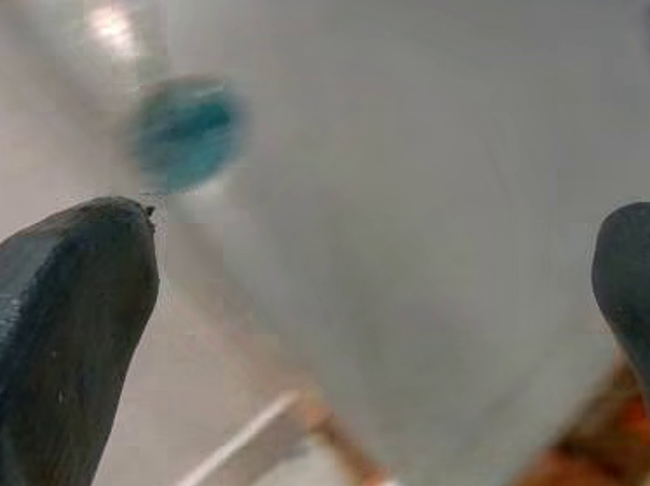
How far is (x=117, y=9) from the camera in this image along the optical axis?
40.5 cm

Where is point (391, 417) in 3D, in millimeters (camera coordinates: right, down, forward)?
(56, 147, 611)

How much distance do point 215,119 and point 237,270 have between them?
108 millimetres

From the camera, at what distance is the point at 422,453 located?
641 mm

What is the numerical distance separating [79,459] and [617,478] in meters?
0.914

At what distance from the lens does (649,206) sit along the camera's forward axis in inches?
3.86

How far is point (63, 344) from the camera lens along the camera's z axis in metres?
0.072

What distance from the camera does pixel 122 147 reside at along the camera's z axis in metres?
0.432

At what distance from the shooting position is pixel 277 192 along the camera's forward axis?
49.3 centimetres

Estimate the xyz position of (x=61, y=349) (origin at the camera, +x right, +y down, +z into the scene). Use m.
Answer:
(-0.026, 0.010, 0.072)

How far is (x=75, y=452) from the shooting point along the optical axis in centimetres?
7.8

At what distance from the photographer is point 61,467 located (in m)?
0.075

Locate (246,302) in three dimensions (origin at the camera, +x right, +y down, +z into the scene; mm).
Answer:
(-56, 41, 508)

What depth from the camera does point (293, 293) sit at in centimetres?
52.4
